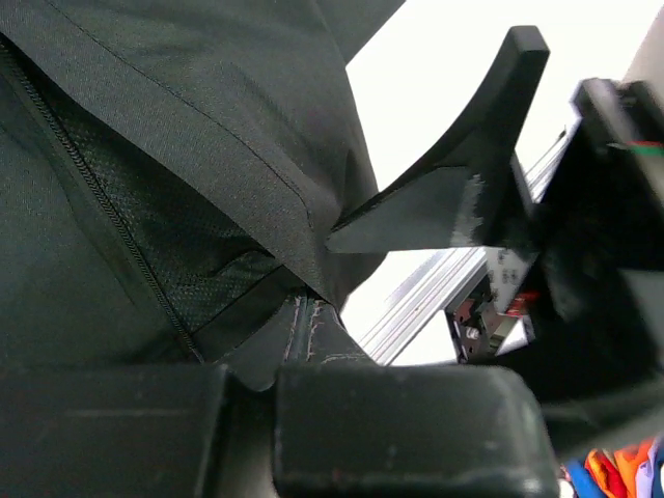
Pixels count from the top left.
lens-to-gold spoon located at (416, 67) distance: Not in the image
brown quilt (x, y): Can't see any brown quilt
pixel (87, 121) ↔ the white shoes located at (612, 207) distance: No white shoes in this image
